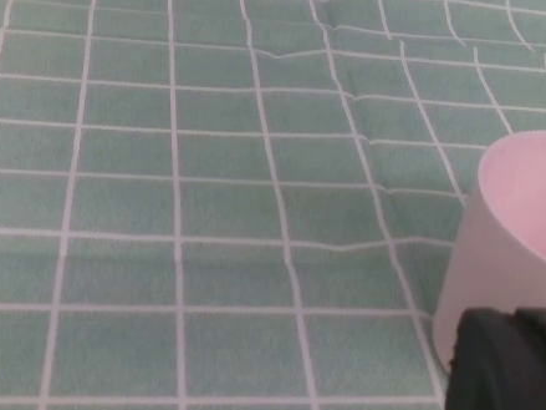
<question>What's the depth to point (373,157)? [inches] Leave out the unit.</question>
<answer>16.4</answer>
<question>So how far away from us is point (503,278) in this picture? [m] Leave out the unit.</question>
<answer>0.269</answer>
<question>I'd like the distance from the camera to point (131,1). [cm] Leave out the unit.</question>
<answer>51.8</answer>
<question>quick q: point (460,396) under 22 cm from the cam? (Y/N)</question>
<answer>Y.</answer>
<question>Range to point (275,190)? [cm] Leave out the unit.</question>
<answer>38.2</answer>
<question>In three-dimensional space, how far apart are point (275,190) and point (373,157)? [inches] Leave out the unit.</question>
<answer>2.6</answer>
